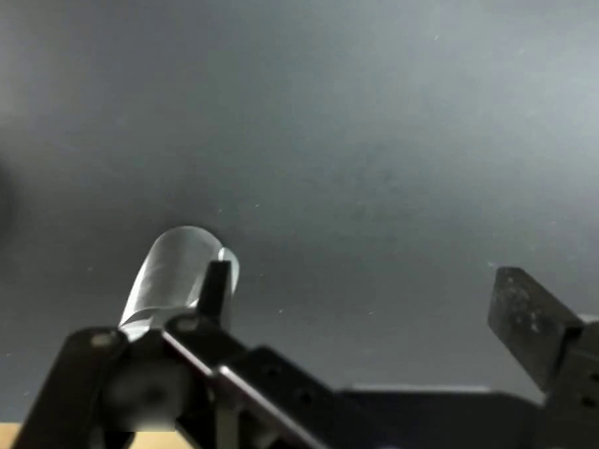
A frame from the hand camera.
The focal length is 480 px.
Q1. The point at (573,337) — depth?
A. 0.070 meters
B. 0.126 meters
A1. B.

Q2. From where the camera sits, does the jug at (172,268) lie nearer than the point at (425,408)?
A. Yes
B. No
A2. B.

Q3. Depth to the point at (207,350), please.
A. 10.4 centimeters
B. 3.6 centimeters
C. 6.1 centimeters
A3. A.

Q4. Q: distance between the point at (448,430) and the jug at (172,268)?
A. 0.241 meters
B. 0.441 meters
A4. B.

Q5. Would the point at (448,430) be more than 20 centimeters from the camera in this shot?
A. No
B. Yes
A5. A.

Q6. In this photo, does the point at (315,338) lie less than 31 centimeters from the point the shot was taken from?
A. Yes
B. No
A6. B.

